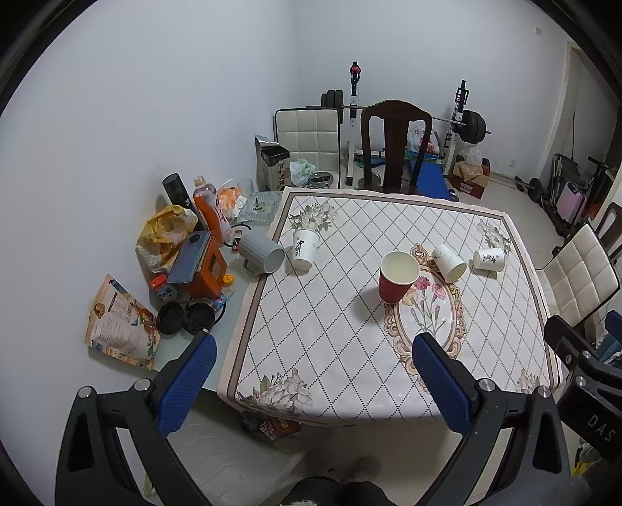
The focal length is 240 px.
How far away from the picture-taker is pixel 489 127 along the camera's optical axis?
5.685 ft

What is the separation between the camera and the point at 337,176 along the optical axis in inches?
56.42

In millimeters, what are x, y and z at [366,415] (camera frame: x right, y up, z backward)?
(107, -300, -397)

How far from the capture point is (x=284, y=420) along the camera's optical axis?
62.9 cm

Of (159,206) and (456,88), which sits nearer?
(159,206)

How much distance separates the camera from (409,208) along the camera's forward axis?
29.69 inches

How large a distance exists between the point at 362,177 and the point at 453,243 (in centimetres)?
171.4

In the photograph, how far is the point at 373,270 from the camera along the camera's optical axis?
0.609 m

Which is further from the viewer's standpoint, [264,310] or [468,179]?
[468,179]

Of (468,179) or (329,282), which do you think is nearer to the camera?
(329,282)

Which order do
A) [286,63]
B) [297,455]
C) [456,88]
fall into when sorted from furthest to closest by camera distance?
[456,88] → [286,63] → [297,455]

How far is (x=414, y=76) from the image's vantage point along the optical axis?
5.159 feet

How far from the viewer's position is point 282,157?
113.8 centimetres

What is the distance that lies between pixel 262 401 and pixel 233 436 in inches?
10.81

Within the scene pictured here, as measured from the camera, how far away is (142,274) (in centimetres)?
51.3

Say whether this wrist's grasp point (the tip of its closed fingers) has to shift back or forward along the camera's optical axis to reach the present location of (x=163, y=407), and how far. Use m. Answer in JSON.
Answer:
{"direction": "back", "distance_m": 0.071}

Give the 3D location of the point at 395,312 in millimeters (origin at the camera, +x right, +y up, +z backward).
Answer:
(195, -116, -533)

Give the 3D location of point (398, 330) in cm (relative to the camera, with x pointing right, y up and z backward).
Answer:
(19.5, -15.1, -50.4)

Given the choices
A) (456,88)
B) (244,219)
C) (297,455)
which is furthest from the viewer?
(456,88)

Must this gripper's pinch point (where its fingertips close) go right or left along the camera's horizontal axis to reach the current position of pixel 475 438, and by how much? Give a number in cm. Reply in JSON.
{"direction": "right", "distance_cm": 4.8}

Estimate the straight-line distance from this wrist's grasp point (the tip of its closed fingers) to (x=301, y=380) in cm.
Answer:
38.3

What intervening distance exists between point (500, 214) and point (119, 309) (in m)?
1.273

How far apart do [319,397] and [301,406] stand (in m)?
0.040

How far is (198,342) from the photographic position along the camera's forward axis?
0.096 meters

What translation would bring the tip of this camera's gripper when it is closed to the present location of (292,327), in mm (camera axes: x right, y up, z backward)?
(-47, -111, -398)

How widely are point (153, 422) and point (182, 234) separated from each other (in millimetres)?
596

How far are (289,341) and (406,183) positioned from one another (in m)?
1.411
